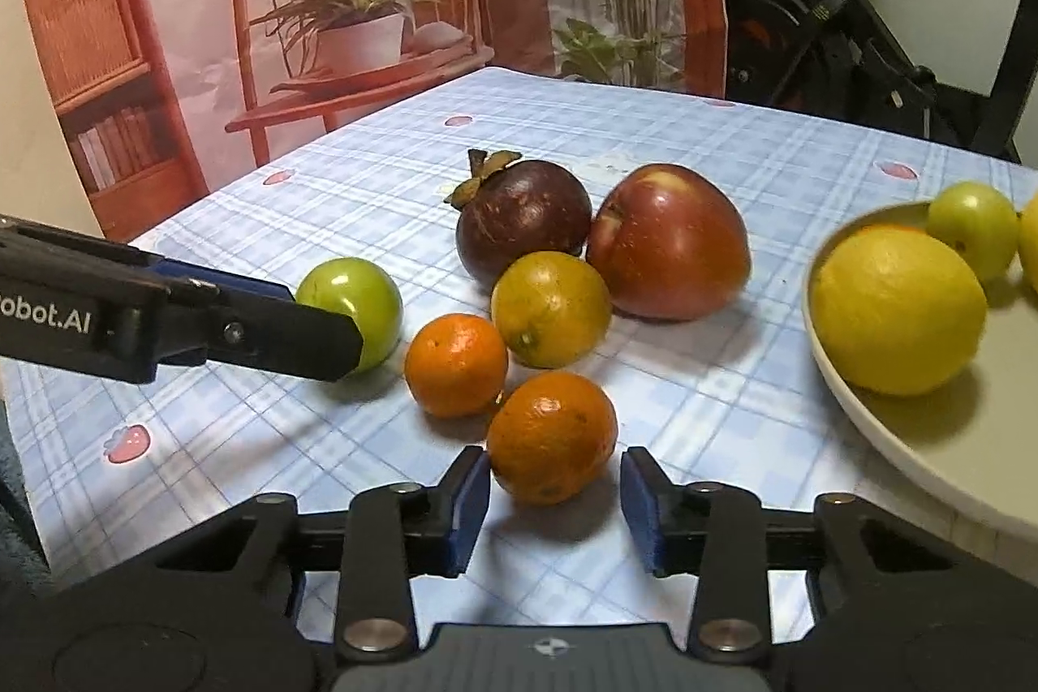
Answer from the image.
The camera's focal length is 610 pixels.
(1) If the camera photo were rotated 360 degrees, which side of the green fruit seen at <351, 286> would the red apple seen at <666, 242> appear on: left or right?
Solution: Right
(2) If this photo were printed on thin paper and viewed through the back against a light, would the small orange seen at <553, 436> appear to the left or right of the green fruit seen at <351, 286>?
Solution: Left
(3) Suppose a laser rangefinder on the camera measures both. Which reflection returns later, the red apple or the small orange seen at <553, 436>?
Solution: The red apple
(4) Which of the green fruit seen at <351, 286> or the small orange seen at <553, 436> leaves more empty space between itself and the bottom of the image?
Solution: The green fruit
